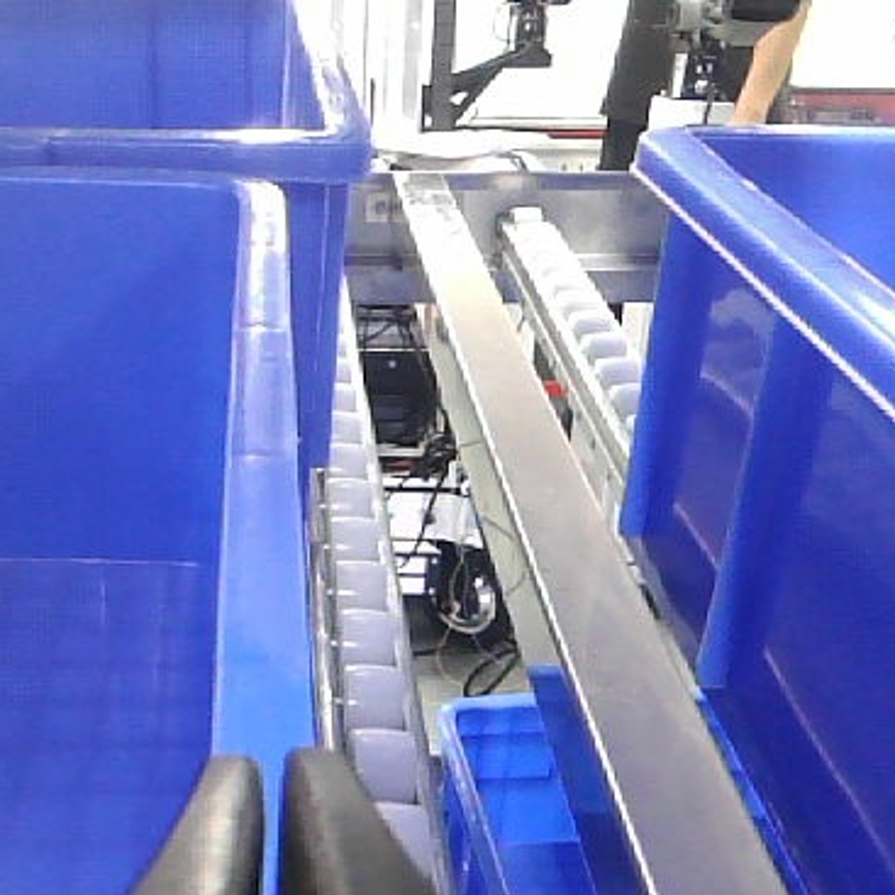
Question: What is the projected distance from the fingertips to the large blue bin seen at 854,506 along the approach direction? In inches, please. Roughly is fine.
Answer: 8 in

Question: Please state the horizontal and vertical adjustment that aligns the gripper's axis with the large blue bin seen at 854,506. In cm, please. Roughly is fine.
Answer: 16 cm to the right; 4 cm down

